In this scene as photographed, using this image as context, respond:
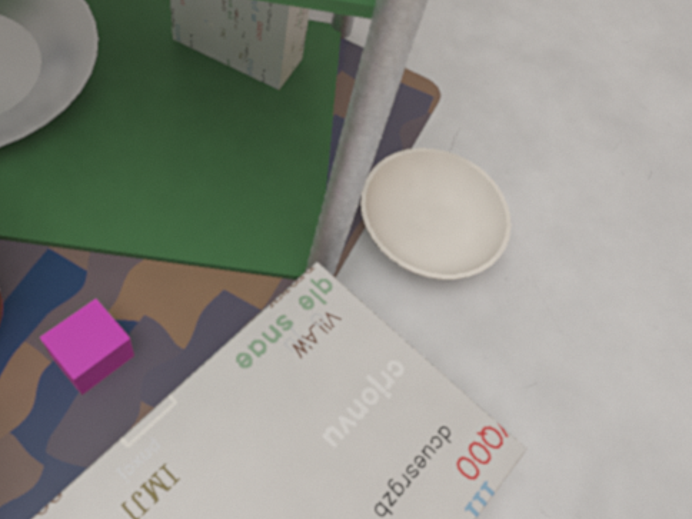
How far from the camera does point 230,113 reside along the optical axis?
1.610ft

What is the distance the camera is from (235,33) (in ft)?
1.577

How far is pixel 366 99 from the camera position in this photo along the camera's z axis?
0.915 ft

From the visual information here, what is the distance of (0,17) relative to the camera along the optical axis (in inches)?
19.36

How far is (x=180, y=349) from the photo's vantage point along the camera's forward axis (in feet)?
1.341

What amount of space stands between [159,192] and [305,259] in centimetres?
10.7

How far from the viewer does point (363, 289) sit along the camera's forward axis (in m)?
0.449

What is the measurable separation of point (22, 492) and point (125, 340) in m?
0.093

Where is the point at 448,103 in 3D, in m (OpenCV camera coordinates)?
(0.080, -0.123, 0.540)

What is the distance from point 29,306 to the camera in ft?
1.328

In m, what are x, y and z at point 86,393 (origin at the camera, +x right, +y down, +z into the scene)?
(-0.148, 0.076, 0.387)

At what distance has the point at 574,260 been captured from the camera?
488 millimetres

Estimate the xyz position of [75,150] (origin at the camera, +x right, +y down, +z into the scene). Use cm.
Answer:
(-18.3, -7.3, 45.4)

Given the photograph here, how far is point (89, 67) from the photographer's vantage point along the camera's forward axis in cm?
45.8

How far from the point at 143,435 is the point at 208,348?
0.094m
